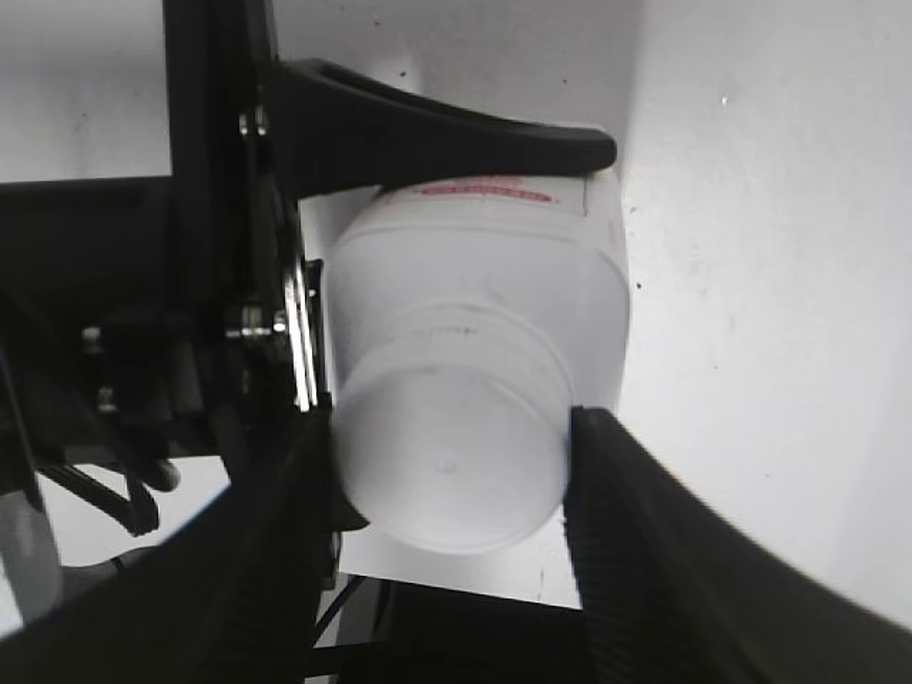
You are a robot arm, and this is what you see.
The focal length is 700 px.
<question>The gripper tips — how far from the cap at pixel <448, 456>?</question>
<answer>1.7 centimetres.</answer>
